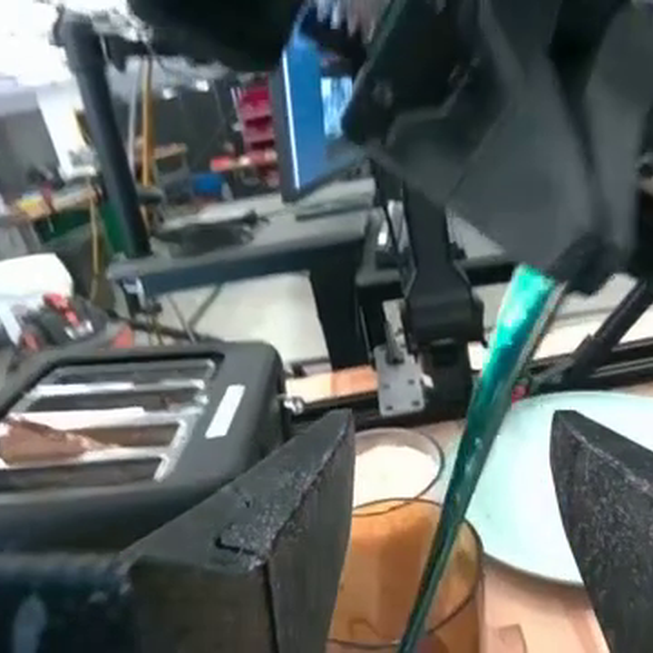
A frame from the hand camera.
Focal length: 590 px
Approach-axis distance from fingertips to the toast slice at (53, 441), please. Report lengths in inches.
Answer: 9.3
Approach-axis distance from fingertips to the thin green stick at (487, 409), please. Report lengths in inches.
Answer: 0.4
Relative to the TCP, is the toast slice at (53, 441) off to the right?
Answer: no
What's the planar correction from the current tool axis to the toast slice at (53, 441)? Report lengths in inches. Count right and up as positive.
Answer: [-9.4, -5.6]
